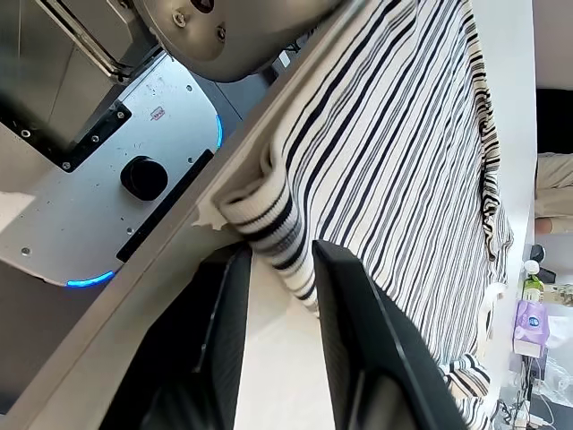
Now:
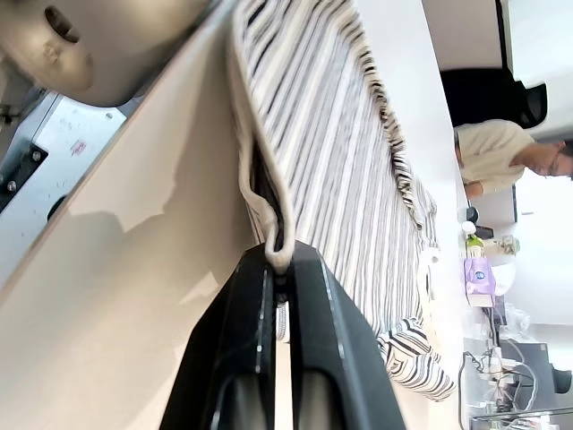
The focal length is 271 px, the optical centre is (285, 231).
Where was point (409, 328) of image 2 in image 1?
[473, 366]
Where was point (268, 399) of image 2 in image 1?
on the gripper
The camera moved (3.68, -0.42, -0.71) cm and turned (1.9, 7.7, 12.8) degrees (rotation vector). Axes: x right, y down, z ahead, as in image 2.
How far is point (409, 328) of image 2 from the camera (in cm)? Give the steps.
Same point in image 1: (473, 366)
Lens distortion: small
Corrected for the turn = (473, 366) rotated by (-1.9, -7.7, -12.8) degrees = (449, 327)
Disparity in x = 449 - 409 = 40 px
Pixels from centre = 449 - 285 = 164 px
Depth = (focal length * move right - pixels from centre * move ahead) / disparity = (271 * 3.68 - 164 * (-0.71)) / 40 = (997.28 - (-116.44)) / 40 = 1113.72 / 40 = 27.8 cm
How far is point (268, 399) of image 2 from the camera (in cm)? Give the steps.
Same point in image 1: it moves with the camera, so can't triangulate
Depth by eye ~ 5.9 cm
